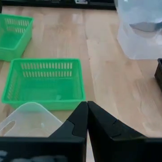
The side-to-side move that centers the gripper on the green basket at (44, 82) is 7.7 cm left.
